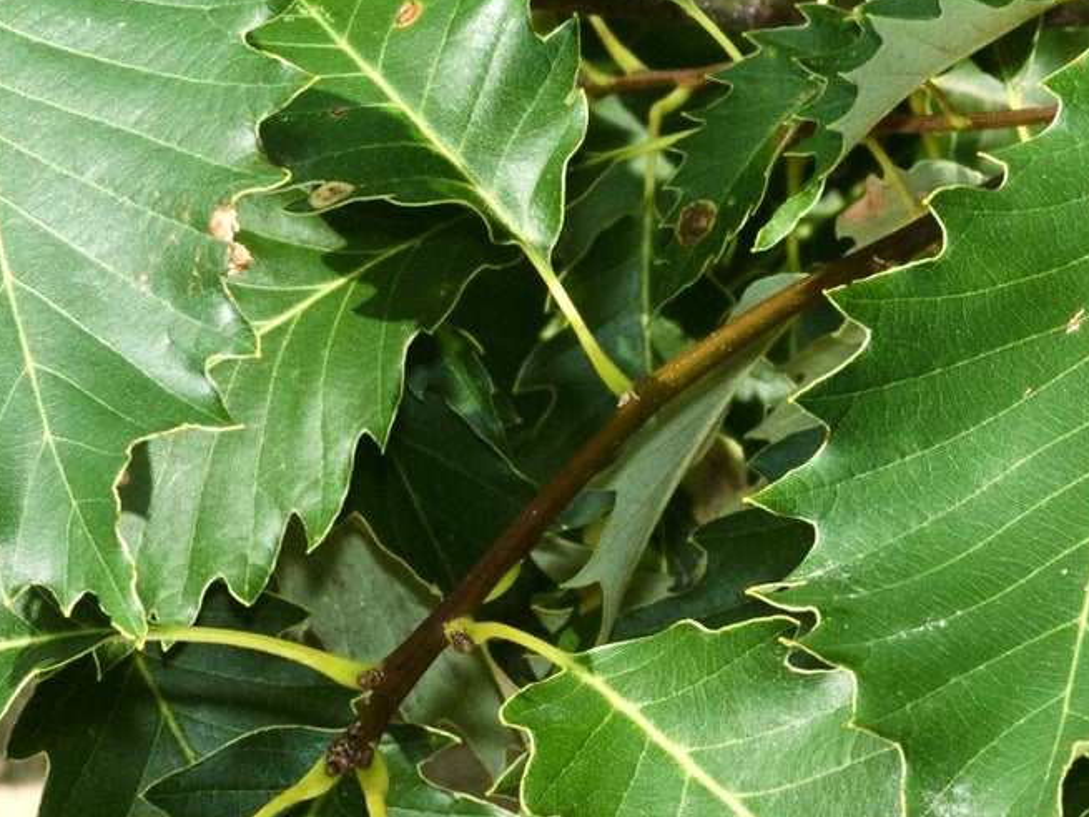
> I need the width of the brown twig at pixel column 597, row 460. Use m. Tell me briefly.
The estimated width of the brown twig at pixel column 597, row 460 is 0.004m.
